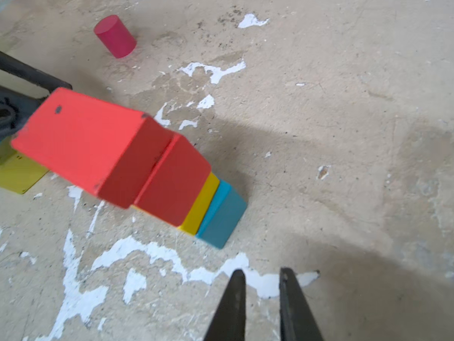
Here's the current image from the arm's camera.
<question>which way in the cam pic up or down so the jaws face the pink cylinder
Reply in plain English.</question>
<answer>Go up to aim at the pink cylinder.</answer>
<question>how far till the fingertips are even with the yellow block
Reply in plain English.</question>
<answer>I'd say 11.0 cm.</answer>
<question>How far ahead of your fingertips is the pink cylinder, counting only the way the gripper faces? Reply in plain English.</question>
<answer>The pink cylinder is 22.7 cm ahead.</answer>
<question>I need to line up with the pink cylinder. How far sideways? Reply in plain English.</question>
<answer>Looks like 15.0 cm to the left.</answer>
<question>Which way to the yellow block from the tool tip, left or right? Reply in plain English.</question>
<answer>Should be left.</answer>
